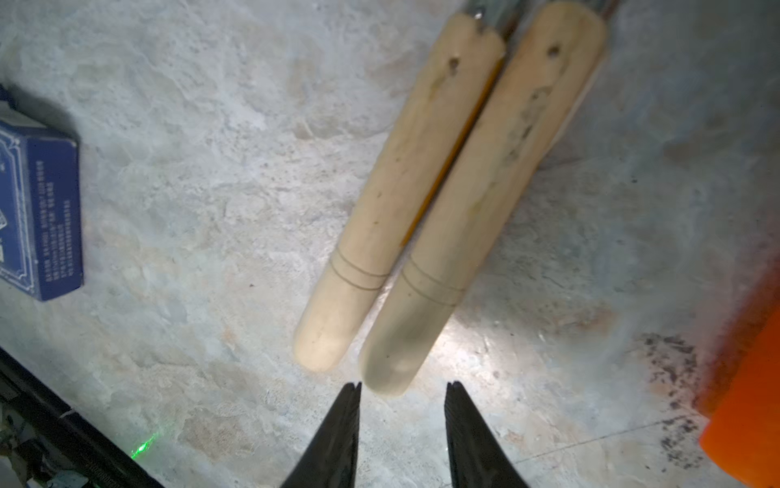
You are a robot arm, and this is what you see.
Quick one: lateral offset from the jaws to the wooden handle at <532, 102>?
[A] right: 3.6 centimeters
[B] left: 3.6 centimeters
[A]
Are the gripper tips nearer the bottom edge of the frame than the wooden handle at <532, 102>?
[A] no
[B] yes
[B]
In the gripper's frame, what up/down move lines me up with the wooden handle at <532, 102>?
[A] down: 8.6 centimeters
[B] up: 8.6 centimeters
[B]
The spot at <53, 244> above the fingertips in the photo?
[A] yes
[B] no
[A]
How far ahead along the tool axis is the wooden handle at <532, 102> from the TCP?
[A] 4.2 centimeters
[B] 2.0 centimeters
[B]
